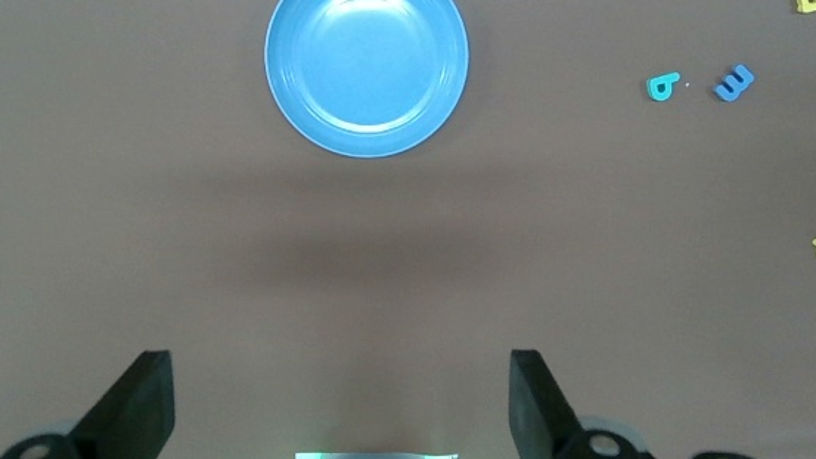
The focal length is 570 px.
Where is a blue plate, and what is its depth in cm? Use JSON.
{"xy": [366, 58], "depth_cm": 57.3}
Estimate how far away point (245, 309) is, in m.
0.634
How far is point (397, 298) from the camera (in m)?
0.634
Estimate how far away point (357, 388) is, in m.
0.656
